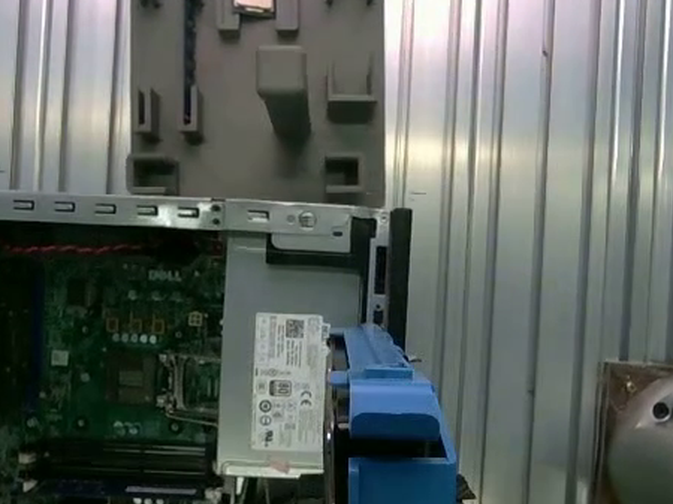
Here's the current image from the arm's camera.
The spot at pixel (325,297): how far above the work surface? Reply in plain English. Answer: It's 161 millimeters up.
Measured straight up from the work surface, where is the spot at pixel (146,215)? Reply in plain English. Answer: Its height is 174 millimeters.
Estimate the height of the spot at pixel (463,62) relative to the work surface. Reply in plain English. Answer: It's 0 millimeters up.
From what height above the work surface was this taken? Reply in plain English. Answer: It's 497 millimeters up.
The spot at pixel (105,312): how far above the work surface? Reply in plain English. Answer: Its height is 19 millimeters.
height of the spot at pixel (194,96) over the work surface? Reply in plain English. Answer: It's 28 millimeters up.
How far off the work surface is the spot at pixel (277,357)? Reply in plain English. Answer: Its height is 161 millimeters.
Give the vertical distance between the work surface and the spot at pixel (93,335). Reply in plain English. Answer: It's 19 millimeters up.
